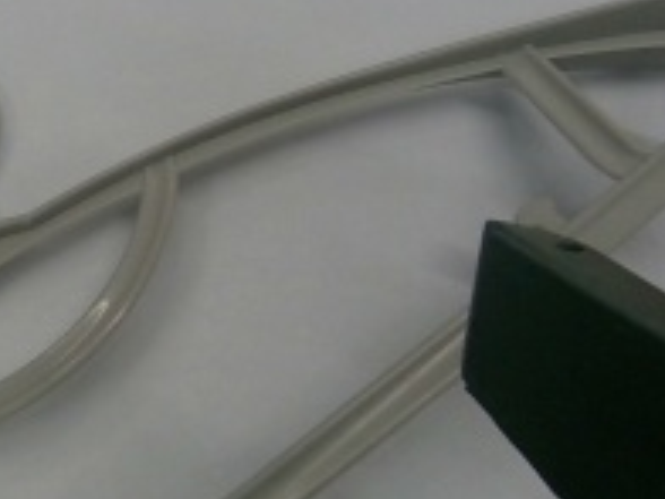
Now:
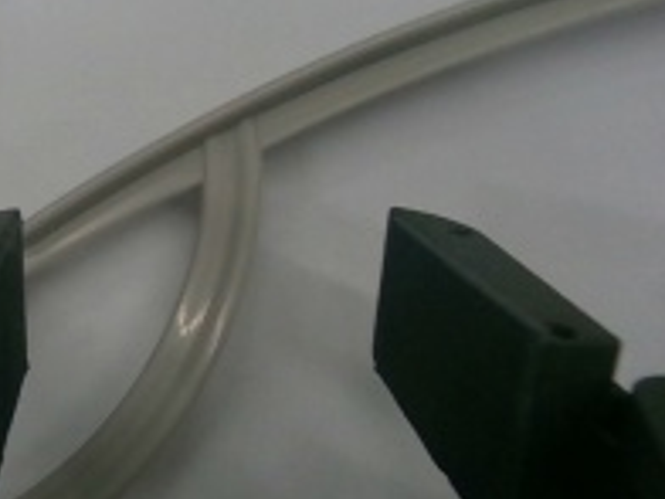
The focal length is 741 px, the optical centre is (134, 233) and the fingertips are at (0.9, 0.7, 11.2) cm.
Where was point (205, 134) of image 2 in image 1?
[143, 163]
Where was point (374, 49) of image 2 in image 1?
[248, 117]
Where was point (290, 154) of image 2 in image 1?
[198, 179]
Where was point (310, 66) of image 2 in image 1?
[208, 126]
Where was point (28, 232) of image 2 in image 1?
[18, 227]
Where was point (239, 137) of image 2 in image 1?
[164, 166]
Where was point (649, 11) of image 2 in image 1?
[413, 104]
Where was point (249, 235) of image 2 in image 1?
[163, 234]
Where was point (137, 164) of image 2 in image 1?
[101, 183]
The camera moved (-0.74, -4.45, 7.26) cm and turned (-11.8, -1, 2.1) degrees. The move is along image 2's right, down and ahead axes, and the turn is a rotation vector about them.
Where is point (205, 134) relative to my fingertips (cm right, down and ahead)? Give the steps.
Same point in image 1: (143, 163)
Lens distortion: small
Without the rotation = (143, 163) rotated by (11.8, 1, -2.1) degrees = (151, 3)
Disparity in y = 3 − 134 = -131 px
Pixels from centre = 3 − 233 = -230 px
Depth = (focal length × move down − pixels from centre × move ahead) ÷ disparity = (741 × (-4.45) − (-230) × 7.26) ÷ (-131) = (-3297.45 − (-1669.8)) ÷ (-131) = -1627.65 ÷ (-131) = 12.4 cm
Right of the camera = (x − centre x) × depth ÷ focal length = (205 − 134) × 12.4 ÷ 741 = 1.2 cm
Down from the camera = (y − centre y) × depth ÷ focal length = (134 − 233) × 12.4 ÷ 741 = -1.7 cm
From the fingertips = (right, down, depth) − fingertips = (1.2, -1.7, 12.4) − (0.9, 0.7, 11.2) = (0.3, -2.4, 1.2) cm
Between the fingers? no
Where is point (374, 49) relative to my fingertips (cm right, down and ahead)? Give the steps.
Same point in image 1: (248, 117)
Lens distortion: small
Without the rotation = (248, 117) rotated by (11.8, 1, -2.1) degrees = (261, -52)
Disparity in x = 261 − 374 = -113 px
Pixels from centre = 261 − 134 = 127 px
Depth = (focal length × move right − pixels from centre × move ahead) ÷ disparity = (741 × (-0.74) − 127 × 7.26) ÷ (-113) = (-548.34 − 922.02) ÷ (-113) = -1470.36 ÷ (-113) = 13.0 cm
Right of the camera = (x − centre x) × depth ÷ focal length = (374 − 134) × 13.0 ÷ 741 = 4.2 cm
Down from the camera = (y − centre y) × depth ÷ focal length = (49 − 233) × 13.0 ÷ 741 = -3.2 cm
From the fingertips = (right, down, depth) − fingertips = (4.2, -3.2, 13.0) − (0.9, 0.7, 11.2) = (3.3, -3.9, 1.8) cm
Between the fingers? no
